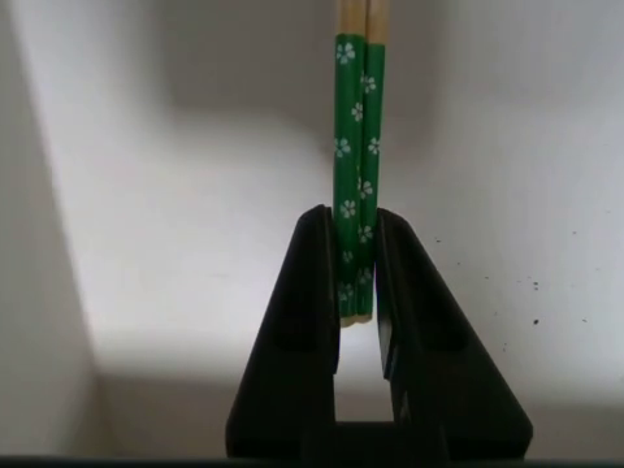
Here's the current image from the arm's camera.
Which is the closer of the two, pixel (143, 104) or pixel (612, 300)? For pixel (143, 104) versus pixel (612, 300), closer to the camera is pixel (143, 104).
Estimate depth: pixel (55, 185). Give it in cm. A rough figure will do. In this image, the depth of pixel (55, 185) is roughly 16 centimeters.
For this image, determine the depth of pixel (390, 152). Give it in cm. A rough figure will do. From where the picture was taken, pixel (390, 152) is about 15 centimeters away.
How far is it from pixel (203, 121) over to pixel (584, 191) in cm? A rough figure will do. In the real scene, pixel (203, 121) and pixel (584, 191) are separated by 14 centimeters, point to point.
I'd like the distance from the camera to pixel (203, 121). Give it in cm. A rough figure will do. From where the picture was taken, pixel (203, 121) is about 15 centimeters away.
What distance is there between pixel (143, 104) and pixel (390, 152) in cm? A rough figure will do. Pixel (143, 104) and pixel (390, 152) are 9 centimeters apart.
